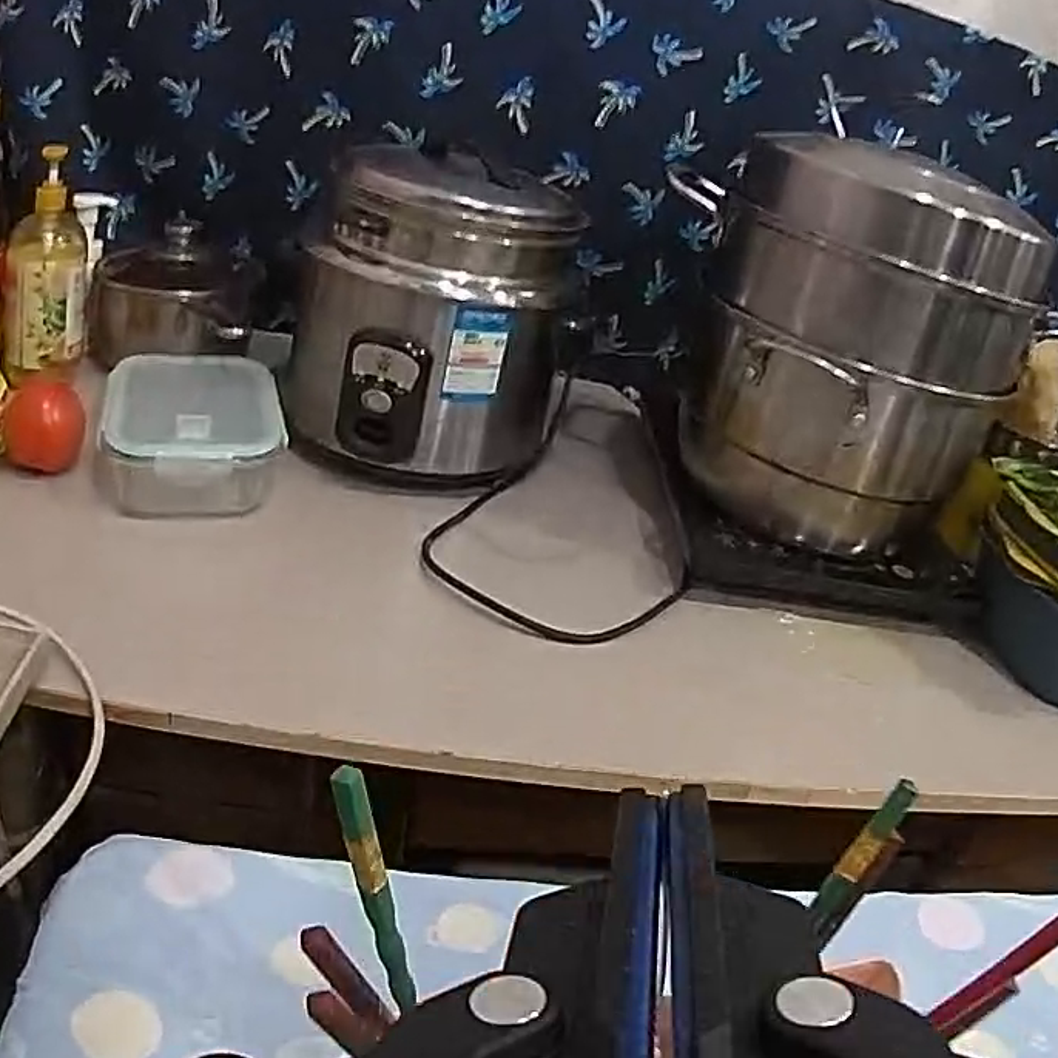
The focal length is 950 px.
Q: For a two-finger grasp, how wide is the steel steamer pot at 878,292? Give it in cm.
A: 26.4 centimeters
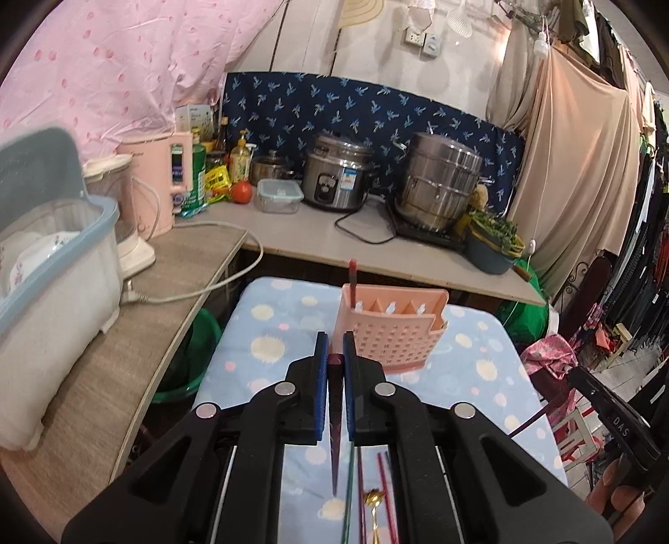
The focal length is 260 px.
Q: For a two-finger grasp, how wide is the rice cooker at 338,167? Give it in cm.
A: 22.0 centimeters
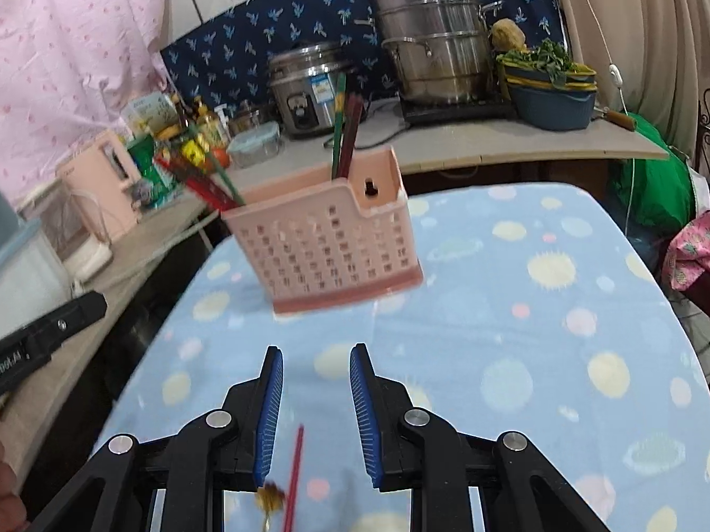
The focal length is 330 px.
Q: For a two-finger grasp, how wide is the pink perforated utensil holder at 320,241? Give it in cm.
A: 17.7 centimeters
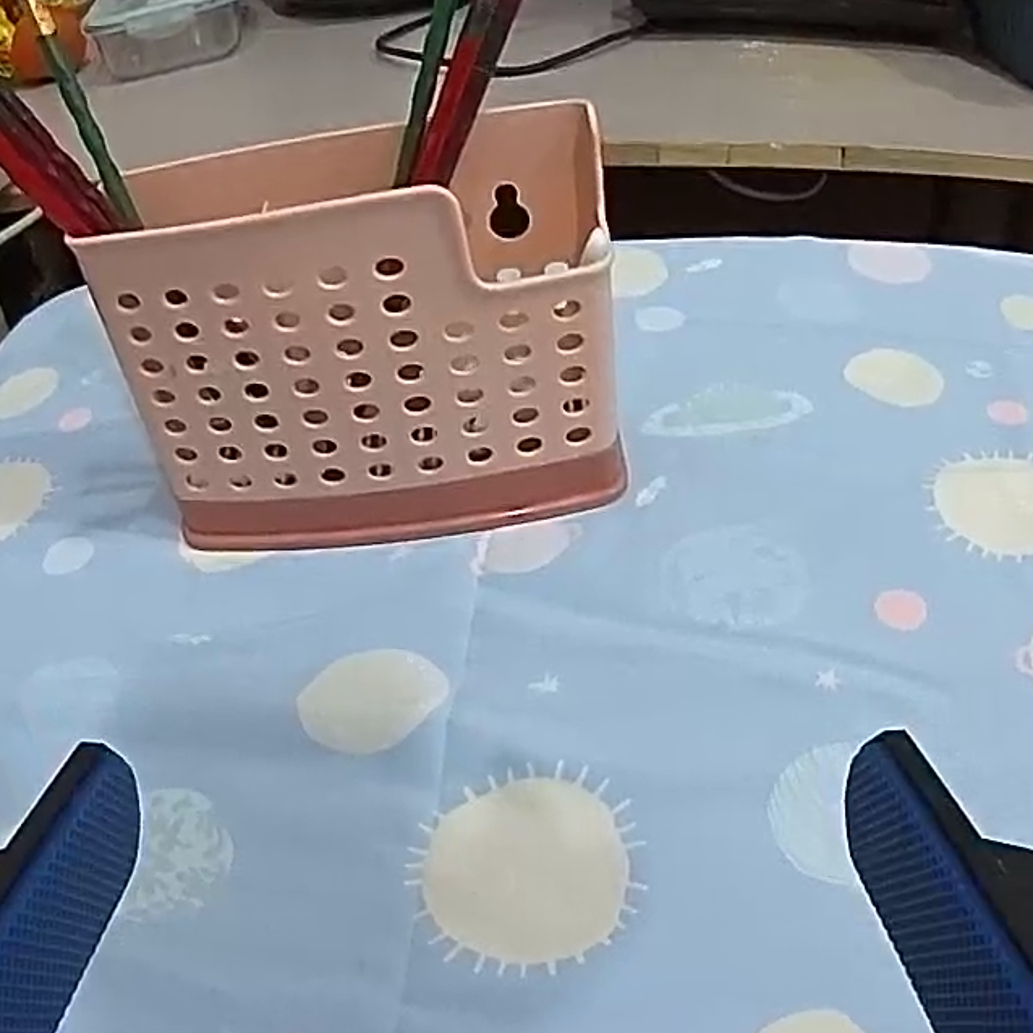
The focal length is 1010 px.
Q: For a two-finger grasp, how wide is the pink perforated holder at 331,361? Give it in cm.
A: 17.7 centimeters
